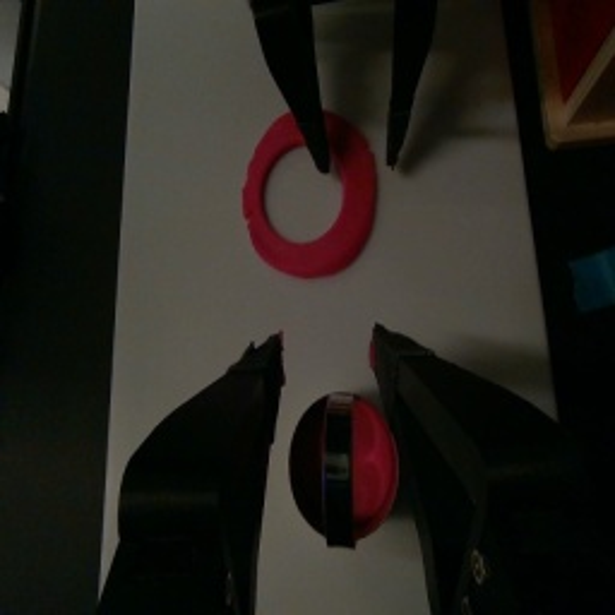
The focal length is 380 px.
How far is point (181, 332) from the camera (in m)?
0.235
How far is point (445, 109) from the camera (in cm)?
23.7
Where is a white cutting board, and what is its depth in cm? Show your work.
Pixel: (448, 263)
Endpoints: (119, 294), (541, 316)
Size in pixels = √((541 − 119)² + (316 − 294)²) = 423 px
Actual size ≈ 25.7 cm
Depth = focal length × actual size ÷ size in pixels = 380 × 25.7 ÷ 423 = 23.1 cm
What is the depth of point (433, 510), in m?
0.104
